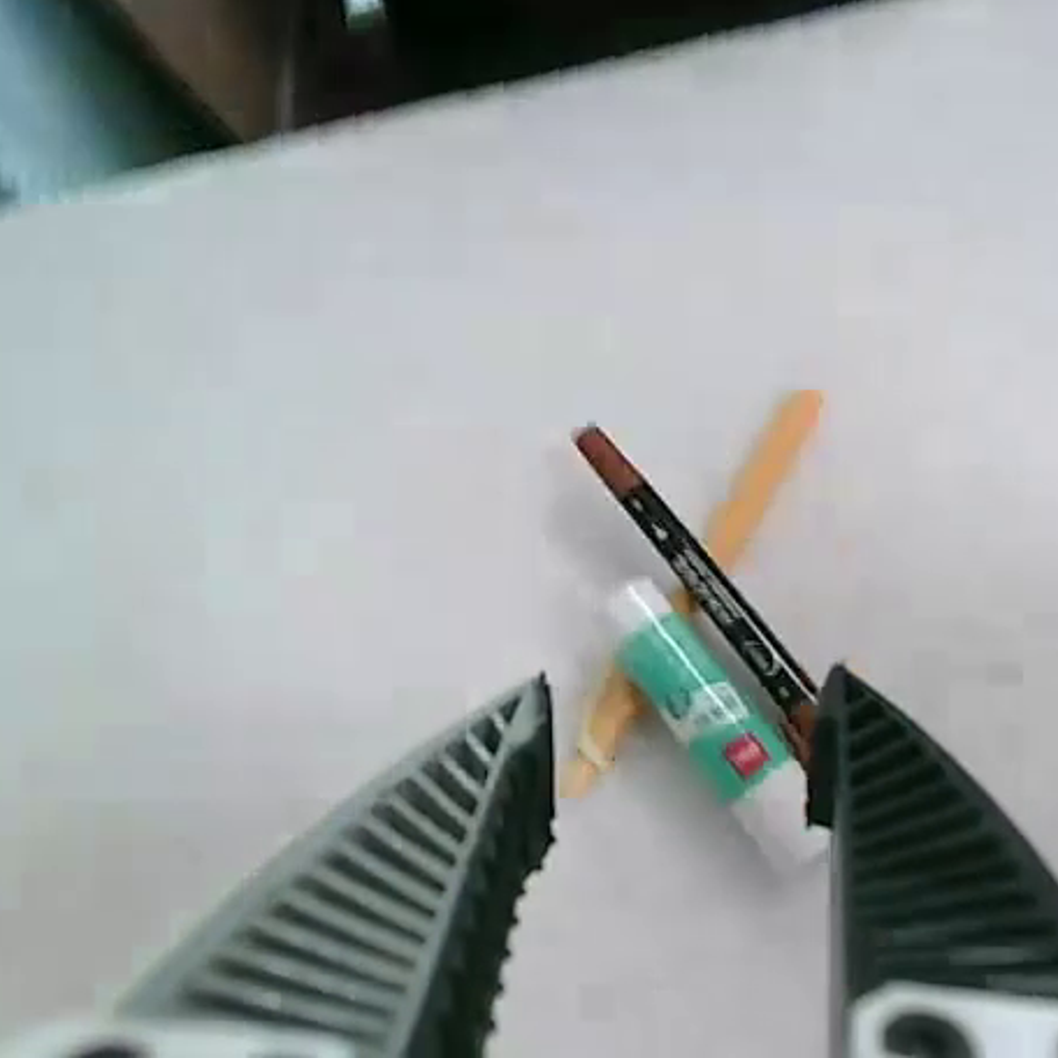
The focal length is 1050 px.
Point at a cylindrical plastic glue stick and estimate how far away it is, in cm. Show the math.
Pixel: (745, 762)
Edges: (618, 590), (814, 854)
Size in pixels = √((814 - 618)² + (854 - 590)²) = 329 px
Physical size ≈ 7.8 cm
Depth = focal length × physical size / size in pixels = 1050 × 7.8 / 329 = 24.9 cm
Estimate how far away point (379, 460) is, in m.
0.330
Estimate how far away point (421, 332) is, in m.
0.353
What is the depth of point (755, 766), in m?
0.239
